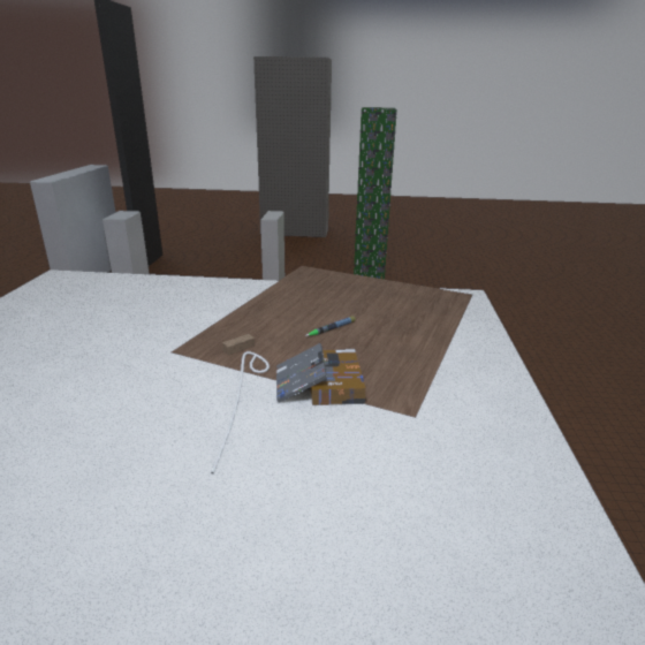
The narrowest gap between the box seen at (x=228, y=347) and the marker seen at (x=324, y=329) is 9.2 cm.
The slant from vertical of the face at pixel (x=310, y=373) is 61°.
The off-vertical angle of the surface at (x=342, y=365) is 90°.
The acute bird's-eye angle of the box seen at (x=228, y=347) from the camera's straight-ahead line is 48°.
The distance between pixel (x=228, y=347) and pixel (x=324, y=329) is 17.9 cm.
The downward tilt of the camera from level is 26°.
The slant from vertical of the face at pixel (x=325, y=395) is 2°.
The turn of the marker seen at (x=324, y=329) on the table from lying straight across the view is 39°.
